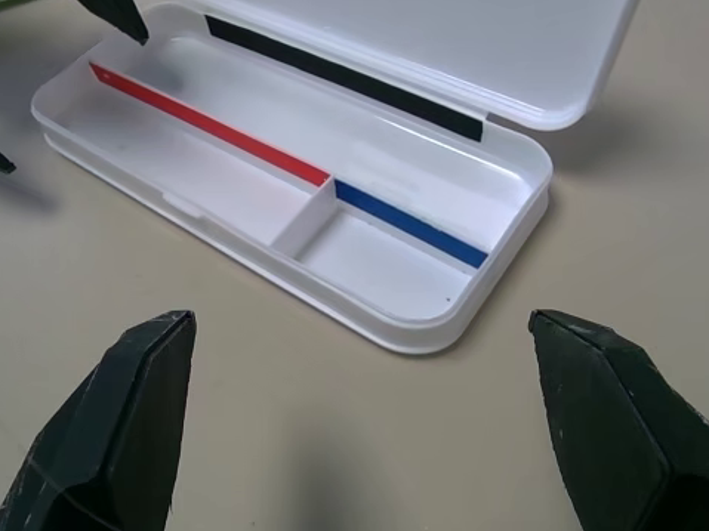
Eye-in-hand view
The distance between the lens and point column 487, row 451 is 6.1 inches.
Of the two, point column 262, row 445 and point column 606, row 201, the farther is point column 606, row 201.
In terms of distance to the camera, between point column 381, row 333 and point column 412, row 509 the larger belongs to point column 381, row 333.
